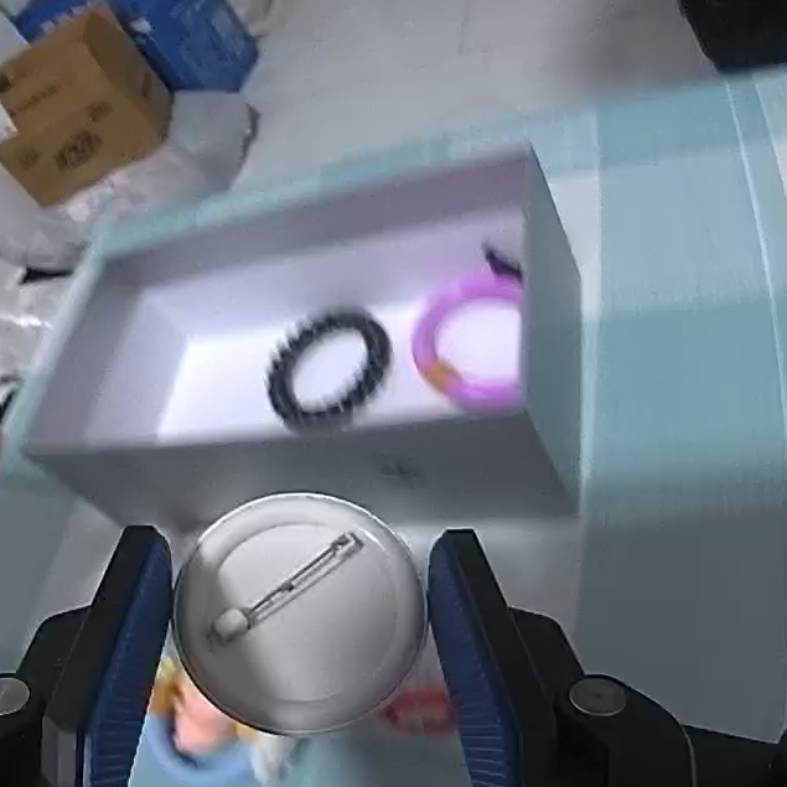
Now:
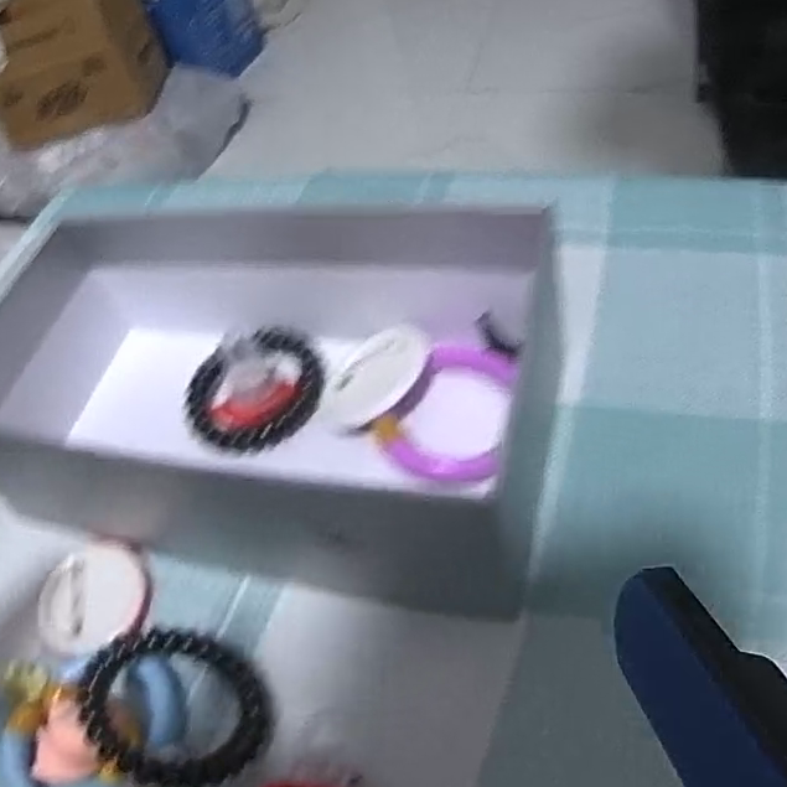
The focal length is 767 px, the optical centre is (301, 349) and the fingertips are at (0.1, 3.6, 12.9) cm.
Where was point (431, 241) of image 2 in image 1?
[443, 199]
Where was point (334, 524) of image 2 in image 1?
[393, 459]
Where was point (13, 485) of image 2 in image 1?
[111, 499]
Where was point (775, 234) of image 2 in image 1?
[753, 123]
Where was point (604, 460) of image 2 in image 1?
[631, 358]
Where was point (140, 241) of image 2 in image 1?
[181, 258]
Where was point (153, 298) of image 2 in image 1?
[203, 306]
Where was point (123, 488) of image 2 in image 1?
[213, 473]
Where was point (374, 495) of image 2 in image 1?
[429, 426]
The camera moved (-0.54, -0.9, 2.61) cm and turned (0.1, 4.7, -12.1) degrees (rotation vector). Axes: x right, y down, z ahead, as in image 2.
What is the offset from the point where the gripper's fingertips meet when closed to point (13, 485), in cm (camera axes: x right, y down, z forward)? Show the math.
Match in image 1: (111, 499)
Lens distortion: too large to triangulate
Estimated depth ≈ 24.0 cm
Right of the camera ≈ -9.6 cm
Down from the camera ≈ 4.5 cm
Offset = (right, down, depth) − fingertips = (-9.6, 4.5, 24.0) − (0.1, 3.6, 12.9) = (-9.7, 0.9, 11.1) cm
Between the fingers? no
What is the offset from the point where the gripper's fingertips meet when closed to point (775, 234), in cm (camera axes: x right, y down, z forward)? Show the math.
Match in image 1: (753, 123)
Lens distortion: too large to triangulate
Estimated depth ≈ 24.7 cm
Right of the camera ≈ 17.9 cm
Down from the camera ≈ -4.3 cm
Offset = (right, down, depth) − fingertips = (17.9, -4.3, 24.7) − (0.1, 3.6, 12.9) = (17.8, -7.9, 11.8) cm
Between the fingers? no
